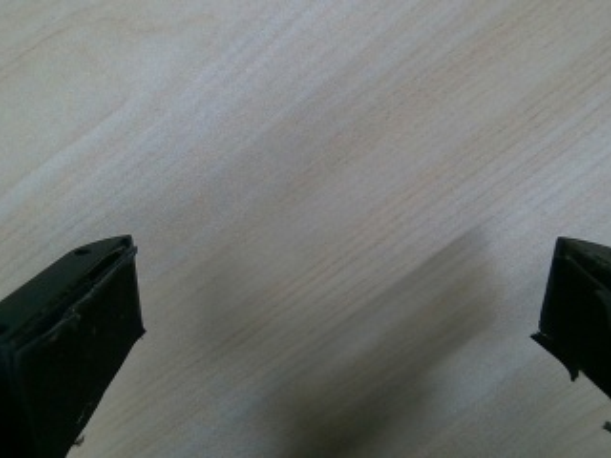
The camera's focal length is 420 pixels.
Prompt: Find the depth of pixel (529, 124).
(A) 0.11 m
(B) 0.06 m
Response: (A) 0.11 m

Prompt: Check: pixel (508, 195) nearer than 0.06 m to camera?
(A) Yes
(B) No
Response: (B) No

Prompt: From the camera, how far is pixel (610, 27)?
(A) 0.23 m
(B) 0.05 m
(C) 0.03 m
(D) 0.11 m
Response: (D) 0.11 m

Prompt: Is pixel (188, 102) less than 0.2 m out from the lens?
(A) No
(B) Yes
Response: (B) Yes

